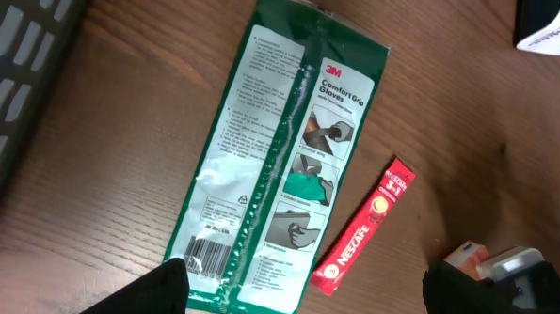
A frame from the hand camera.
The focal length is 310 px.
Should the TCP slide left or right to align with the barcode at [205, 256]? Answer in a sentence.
To grasp the barcode at [205, 256], the jaws have to slide left.
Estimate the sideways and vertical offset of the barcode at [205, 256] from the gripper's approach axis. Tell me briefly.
Shift 86 mm left and 115 mm down.
